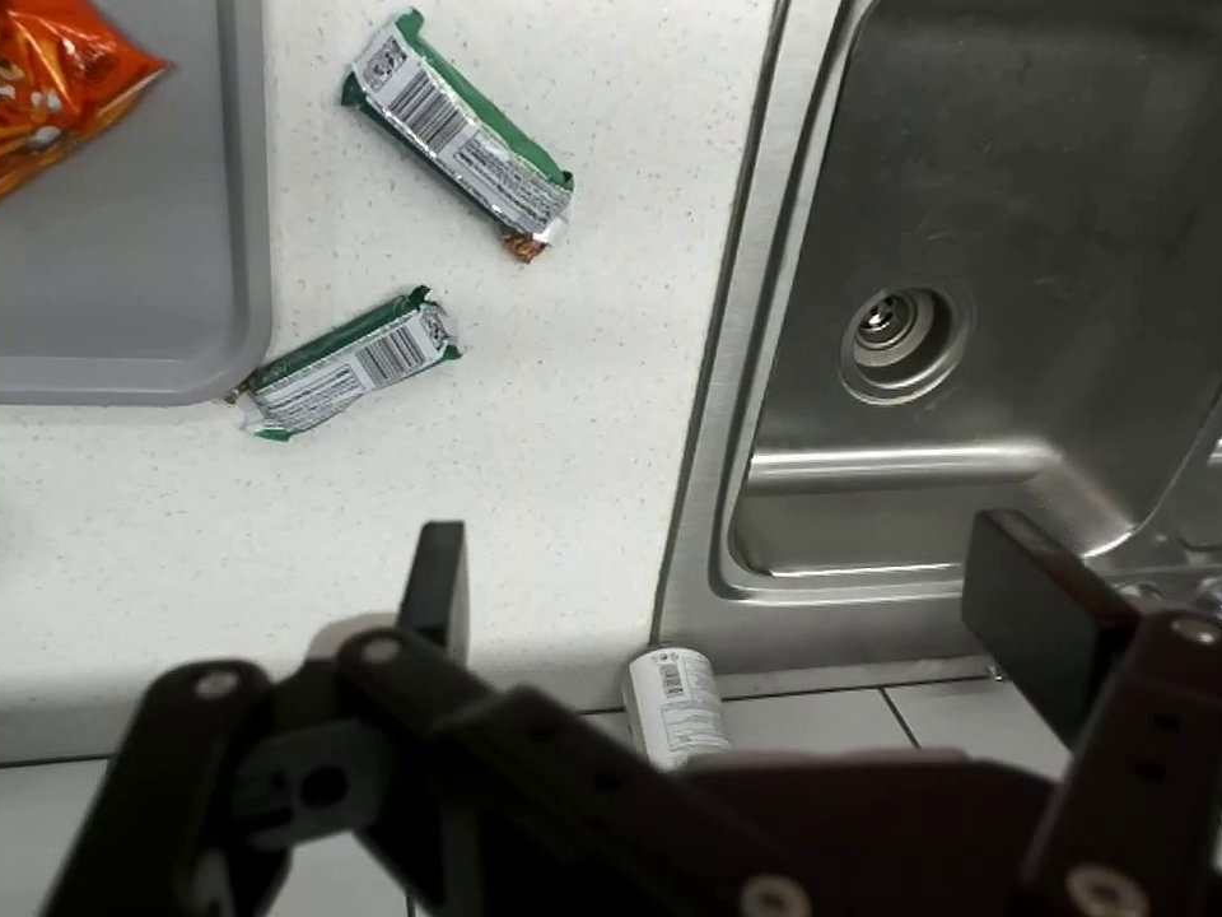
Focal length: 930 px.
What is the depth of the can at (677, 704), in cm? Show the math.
Actual size ≈ 6.7 cm
Edge pixels: (627, 716), (718, 695)
Size in pixels = √((718 − 627)² + (716 − 695)²) = 93 px
Distance = focal length × actual size ÷ size in pixels = 930 × 6.7 ÷ 93 = 67.0 cm
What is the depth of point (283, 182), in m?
0.47
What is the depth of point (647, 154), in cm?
49.4
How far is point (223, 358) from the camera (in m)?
0.50
